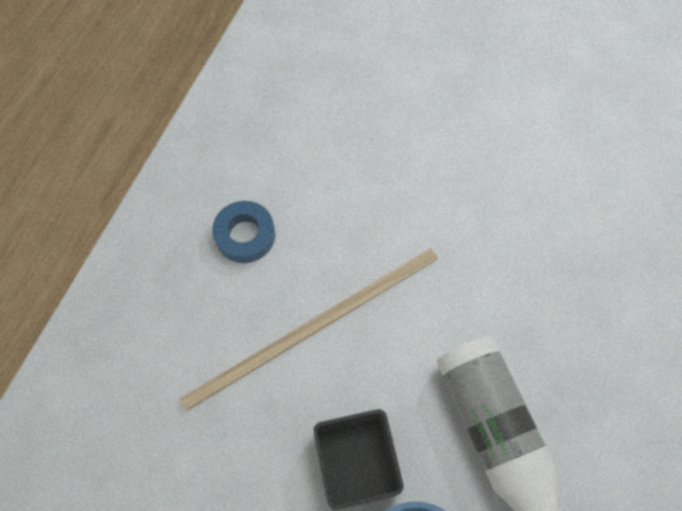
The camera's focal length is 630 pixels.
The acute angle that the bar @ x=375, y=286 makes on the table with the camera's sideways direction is 32°.
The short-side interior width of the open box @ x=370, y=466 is 2.3 inches.
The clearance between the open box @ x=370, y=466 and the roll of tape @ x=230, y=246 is 7.1 inches.
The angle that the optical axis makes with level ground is 67°.
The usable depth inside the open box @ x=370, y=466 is 1.5 inches.
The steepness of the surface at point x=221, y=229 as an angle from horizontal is 0°.
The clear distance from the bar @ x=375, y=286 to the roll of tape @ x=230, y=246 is 3.3 inches.
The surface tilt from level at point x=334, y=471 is 0°.
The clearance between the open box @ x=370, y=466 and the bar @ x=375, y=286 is 3.1 inches.
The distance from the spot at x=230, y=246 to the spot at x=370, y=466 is 9.9 inches.
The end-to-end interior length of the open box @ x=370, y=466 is 2.6 inches.
